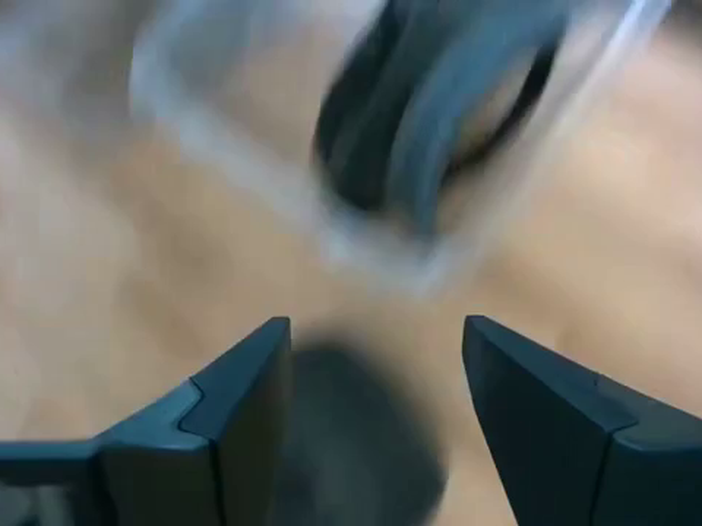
Query: Estimate the camera's range to the point at <651, 117>. Use cm.
Result: Around 33.3cm.
Query: Give me the range from the camera to the point at <483, 389>. Use cm.
Result: Approximately 9.7cm.
Query: From where this photo was taken, how far away is the point at <528, 348>? Use cm.
Result: Depth: 8.9cm.
Query: Estimate how far from the lens the point at <547, 325> is. Use cm.
Result: Somewhere near 31.6cm.
Query: what depth is the point at <243, 47> at
Use cm.
Result: I'd say 39.3cm.
Query: Along the viewing direction, how far away is the point at <217, 133>? Use cm.
Result: The camera is 38.1cm from the point at <217, 133>.
Query: Is the point at <170, 47> nearer than 20cm to the camera or not? True or false?
Result: false
